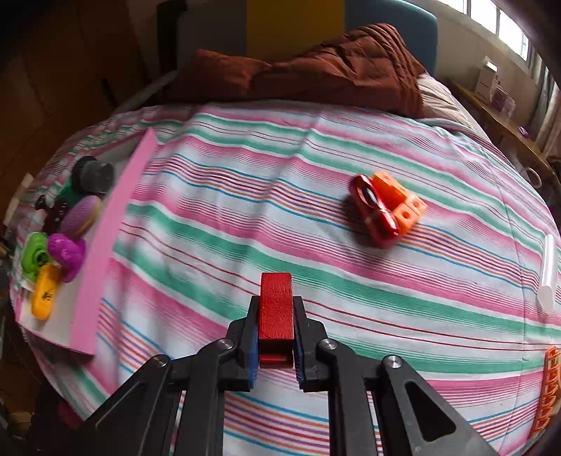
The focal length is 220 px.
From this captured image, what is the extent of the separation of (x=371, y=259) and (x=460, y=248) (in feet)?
0.366

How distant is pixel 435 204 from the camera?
0.188 metres

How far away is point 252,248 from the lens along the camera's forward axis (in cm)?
16.9

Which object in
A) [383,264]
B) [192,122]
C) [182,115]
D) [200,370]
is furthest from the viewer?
[182,115]

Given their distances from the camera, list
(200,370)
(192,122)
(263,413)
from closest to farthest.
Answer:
(200,370) → (263,413) → (192,122)

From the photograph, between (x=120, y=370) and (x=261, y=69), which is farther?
(x=261, y=69)

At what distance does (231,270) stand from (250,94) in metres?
0.299

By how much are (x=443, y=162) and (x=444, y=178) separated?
0.041 metres

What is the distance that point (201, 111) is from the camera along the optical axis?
0.288 m

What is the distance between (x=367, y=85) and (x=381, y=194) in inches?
9.16

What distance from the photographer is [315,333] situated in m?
0.090

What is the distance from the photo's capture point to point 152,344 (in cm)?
12.9

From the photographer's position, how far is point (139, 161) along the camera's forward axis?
0.218 metres

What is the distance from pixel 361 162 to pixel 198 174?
18.5 cm

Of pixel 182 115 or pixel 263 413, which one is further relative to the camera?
pixel 182 115

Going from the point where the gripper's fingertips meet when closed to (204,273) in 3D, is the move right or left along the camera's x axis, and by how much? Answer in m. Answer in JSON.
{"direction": "left", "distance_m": 0.056}

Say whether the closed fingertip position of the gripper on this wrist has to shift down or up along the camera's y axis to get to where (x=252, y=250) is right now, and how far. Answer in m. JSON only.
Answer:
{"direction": "up", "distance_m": 0.032}

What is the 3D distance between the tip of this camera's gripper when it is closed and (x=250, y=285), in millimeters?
33

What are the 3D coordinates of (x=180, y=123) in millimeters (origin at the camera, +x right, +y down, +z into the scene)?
(-165, -211, 305)

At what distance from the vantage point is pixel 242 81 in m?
0.282

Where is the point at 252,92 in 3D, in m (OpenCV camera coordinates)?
(-0.038, -0.253, 0.290)

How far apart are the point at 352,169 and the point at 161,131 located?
0.313m

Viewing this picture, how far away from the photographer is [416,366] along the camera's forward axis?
0.114 m

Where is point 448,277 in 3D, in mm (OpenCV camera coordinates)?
(156, 30, 147)

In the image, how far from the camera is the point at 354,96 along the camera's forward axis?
273 millimetres

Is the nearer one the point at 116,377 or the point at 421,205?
the point at 116,377

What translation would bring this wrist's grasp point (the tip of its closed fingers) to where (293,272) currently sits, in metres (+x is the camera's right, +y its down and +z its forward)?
(0.012, -0.016, 0.030)
